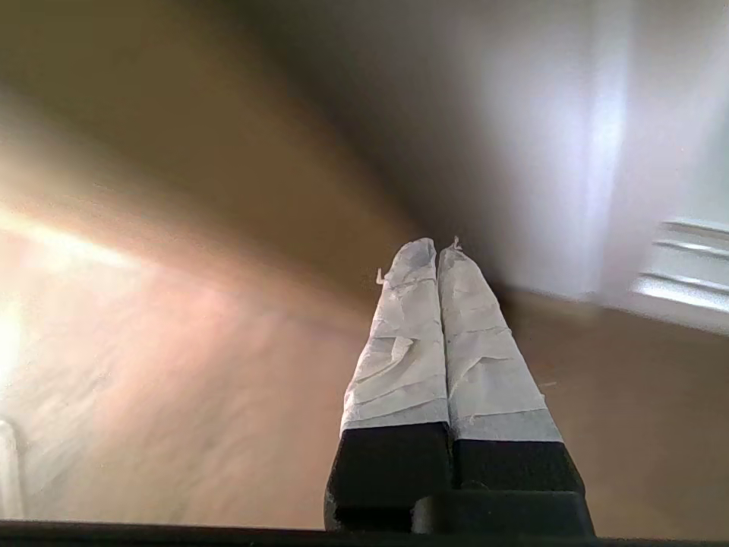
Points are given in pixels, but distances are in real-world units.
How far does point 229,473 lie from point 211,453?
0.155 feet

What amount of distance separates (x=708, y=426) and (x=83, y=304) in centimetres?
106.6

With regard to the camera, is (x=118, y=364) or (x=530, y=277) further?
(x=118, y=364)

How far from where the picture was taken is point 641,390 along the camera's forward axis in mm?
605

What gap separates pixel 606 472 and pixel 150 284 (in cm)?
81.5

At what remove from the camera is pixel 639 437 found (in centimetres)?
59.3

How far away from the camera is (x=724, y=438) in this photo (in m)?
0.561

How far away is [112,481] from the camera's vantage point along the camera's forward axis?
2.864ft

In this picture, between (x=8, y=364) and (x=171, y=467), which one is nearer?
(x=171, y=467)

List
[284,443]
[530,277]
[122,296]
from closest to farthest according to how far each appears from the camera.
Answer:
1. [530,277]
2. [284,443]
3. [122,296]

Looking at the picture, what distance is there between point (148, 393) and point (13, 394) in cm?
34.8

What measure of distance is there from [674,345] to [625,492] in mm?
192

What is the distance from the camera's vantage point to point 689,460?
0.568 meters

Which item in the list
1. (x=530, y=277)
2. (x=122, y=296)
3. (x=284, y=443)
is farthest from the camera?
(x=122, y=296)

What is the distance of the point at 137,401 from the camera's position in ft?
2.929

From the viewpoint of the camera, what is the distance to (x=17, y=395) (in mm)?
1009

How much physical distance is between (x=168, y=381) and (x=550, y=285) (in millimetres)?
665

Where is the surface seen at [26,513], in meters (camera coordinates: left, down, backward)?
(0.626, 0.444, -0.932)

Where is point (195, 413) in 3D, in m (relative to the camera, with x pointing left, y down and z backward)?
(0.284, 0.236, -0.841)

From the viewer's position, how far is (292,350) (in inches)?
31.55

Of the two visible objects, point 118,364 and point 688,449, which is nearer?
point 688,449

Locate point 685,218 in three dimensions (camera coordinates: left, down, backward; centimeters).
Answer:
(-38.3, -6.6, -57.4)

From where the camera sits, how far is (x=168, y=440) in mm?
850
